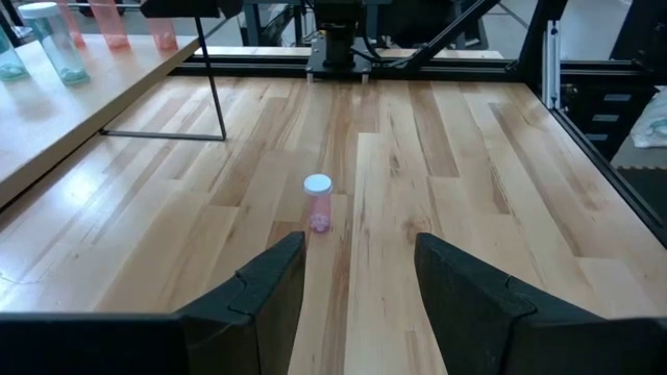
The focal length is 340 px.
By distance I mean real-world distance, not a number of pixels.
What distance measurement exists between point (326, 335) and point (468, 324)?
22.1cm

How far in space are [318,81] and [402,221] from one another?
1.305ft

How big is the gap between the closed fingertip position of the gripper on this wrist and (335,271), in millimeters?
221

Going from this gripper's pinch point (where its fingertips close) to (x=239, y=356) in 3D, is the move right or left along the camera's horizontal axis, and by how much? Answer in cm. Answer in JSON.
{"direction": "left", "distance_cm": 2.4}

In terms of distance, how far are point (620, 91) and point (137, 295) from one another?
0.845 m

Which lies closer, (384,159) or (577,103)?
(384,159)

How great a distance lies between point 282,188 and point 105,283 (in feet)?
0.669

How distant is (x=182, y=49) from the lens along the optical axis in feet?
1.238

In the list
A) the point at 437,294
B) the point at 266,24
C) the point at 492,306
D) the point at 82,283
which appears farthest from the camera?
the point at 266,24

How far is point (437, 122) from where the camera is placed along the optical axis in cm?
53.8

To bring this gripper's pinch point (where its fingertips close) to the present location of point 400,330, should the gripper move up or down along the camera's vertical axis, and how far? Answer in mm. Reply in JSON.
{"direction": "down", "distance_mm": 96}

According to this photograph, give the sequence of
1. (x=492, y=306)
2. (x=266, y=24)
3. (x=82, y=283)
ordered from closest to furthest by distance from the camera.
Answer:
(x=492, y=306), (x=82, y=283), (x=266, y=24)

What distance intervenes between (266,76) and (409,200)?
17.47 inches

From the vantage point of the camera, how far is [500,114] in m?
0.557

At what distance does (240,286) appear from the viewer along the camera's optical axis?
68 millimetres

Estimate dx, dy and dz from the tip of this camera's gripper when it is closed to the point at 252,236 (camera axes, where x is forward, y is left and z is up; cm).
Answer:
(24.7, 9.8, -3.0)

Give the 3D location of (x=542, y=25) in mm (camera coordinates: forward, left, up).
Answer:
(584, -362, 288)

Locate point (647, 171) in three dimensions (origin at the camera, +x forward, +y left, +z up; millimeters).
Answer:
(1894, -1771, 107)

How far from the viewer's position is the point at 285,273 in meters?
0.075

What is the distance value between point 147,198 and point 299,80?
38.1 centimetres

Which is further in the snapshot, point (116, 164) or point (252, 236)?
point (116, 164)

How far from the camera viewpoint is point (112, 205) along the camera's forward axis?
39.6cm

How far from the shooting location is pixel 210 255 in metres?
0.337

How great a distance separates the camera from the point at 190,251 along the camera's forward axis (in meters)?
0.342

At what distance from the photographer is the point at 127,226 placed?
1.211 ft

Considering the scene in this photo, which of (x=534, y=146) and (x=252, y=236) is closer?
(x=252, y=236)

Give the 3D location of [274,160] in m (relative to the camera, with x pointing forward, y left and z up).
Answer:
(0.462, 0.084, 0.040)
